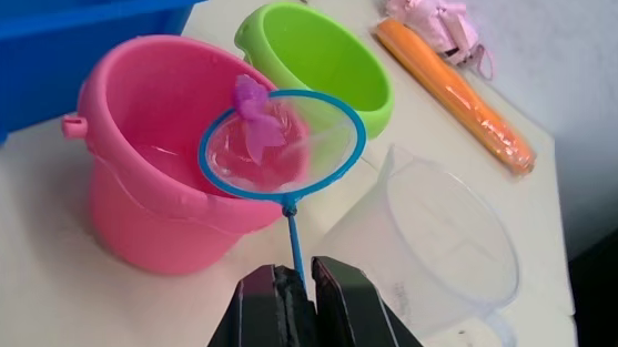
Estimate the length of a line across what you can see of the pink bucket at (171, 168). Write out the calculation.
Physical size ≈ 12.5 cm
Edge pixels: (161, 36), (180, 274)
Size in the image = √((180 - 161)² + (274 - 36)²) = 239 px
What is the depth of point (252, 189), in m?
0.185
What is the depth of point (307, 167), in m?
0.195
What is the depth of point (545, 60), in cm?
65.4
